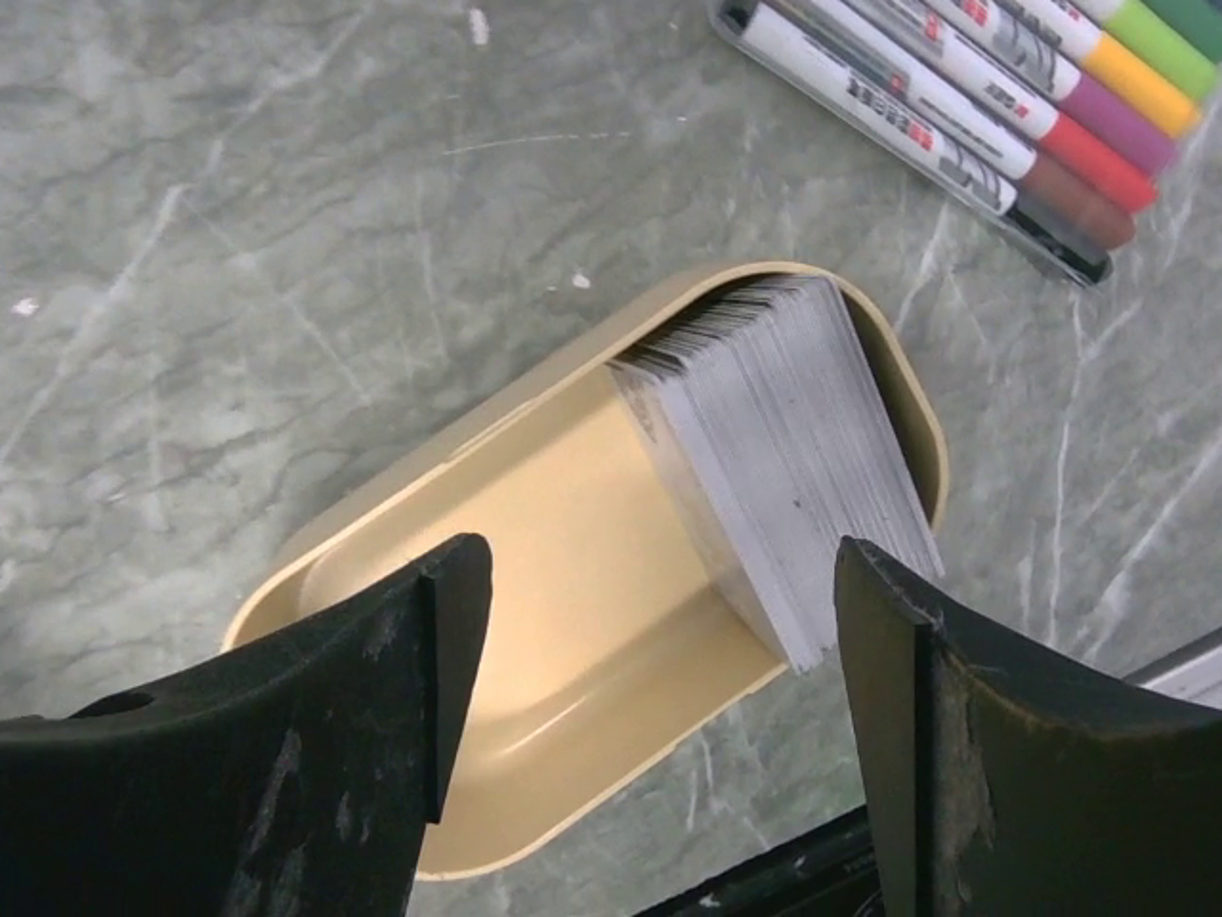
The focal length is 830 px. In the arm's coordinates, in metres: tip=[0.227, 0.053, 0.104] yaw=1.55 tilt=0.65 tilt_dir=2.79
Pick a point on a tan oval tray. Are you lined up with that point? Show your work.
Tan oval tray: at (625, 658)
Where the gripper would land if lowered straight down: (595, 438)
Offset right in the picture ≈ 0.007 m
Offset up in the picture ≈ -0.071 m
Picture right, in the arm's axes = (cos(yaw), sin(yaw)) = (cos(1.55), sin(1.55)) = (0.021, 1.000)
Picture up, in the arm's axes = (-sin(yaw), cos(yaw)) = (-1.000, 0.021)
Move = offset right × picture right + offset up × picture up = 0.007 × (0.021, 1.000) + (-0.071) × (-1.000, 0.021) = (0.071, 0.006) m
Target = tip + move = (0.227, 0.053) + (0.071, 0.006) = (0.298, 0.059) m
Distance to move = √(0.071² + 0.006²) = 0.071 m
Lined up (within 0.02 m)? 0.071 ≥ 0.02, so no
